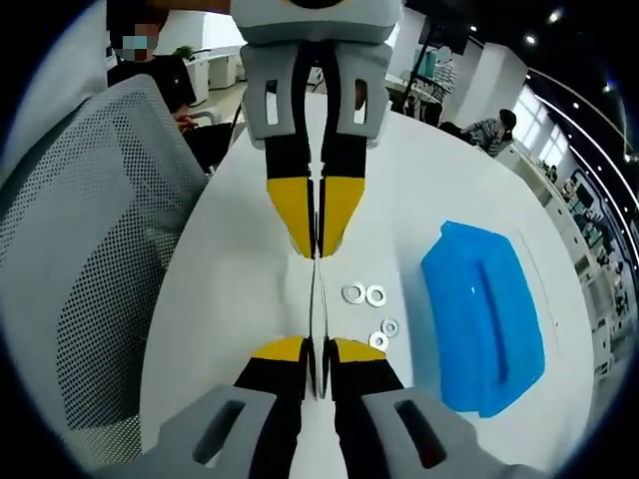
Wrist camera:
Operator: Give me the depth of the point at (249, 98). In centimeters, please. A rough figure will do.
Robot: 8
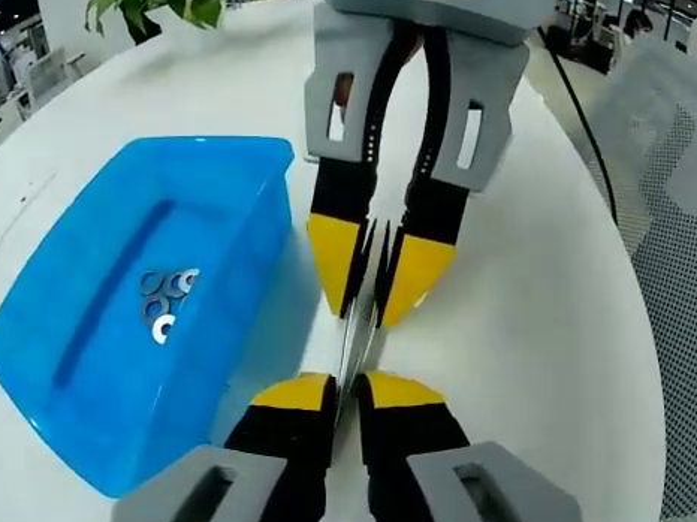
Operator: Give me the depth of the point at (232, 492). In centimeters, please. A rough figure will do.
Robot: 5
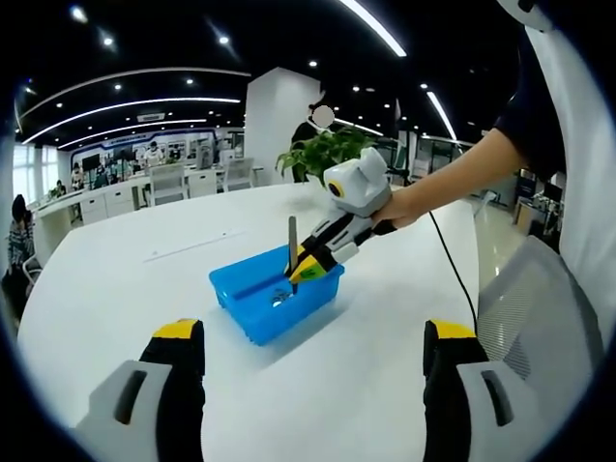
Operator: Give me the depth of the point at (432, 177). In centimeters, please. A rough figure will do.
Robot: 24
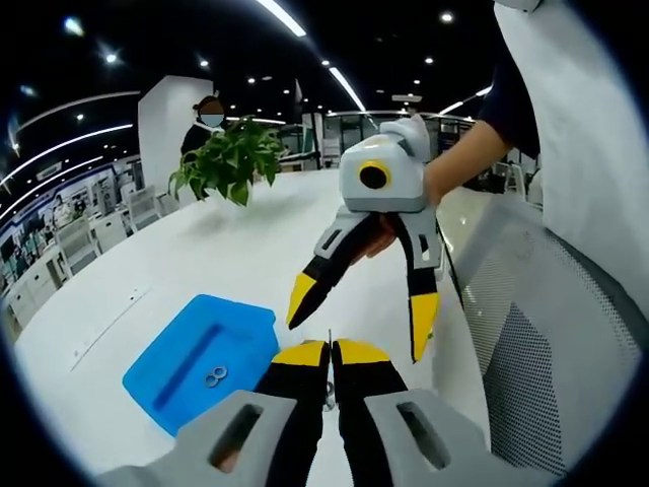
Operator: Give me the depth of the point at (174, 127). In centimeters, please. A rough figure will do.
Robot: 216
